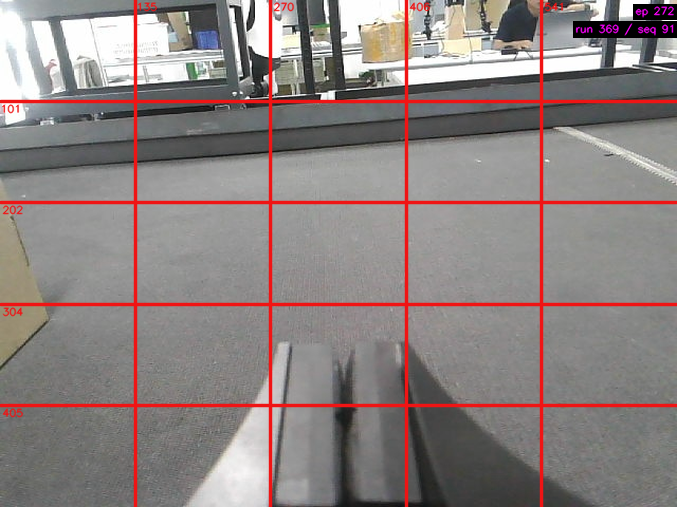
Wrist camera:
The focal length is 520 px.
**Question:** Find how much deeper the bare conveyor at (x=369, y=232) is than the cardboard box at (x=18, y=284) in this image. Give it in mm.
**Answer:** 145 millimeters.

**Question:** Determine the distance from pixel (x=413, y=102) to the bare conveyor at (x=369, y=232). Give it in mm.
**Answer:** 435 millimeters.

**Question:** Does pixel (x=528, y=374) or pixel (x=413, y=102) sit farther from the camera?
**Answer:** Pixel (x=413, y=102).

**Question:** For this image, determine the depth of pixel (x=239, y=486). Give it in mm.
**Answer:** 73 millimeters.

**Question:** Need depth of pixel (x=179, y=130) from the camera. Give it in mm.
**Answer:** 950 millimeters.

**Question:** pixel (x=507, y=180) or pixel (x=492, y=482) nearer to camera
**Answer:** Pixel (x=492, y=482).

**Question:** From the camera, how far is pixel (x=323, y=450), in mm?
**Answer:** 80 millimeters.

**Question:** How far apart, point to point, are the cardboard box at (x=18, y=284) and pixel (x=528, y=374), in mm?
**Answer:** 389 millimeters.

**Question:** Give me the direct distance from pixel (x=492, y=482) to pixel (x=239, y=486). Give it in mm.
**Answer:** 34 millimeters.

